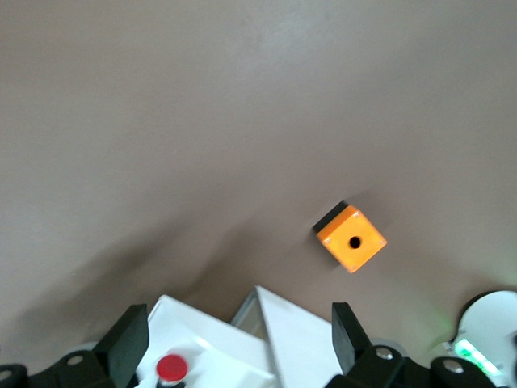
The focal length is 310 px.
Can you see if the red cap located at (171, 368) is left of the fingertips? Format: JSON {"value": true}
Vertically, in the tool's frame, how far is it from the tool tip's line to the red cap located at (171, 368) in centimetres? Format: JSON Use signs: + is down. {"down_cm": 19.2}
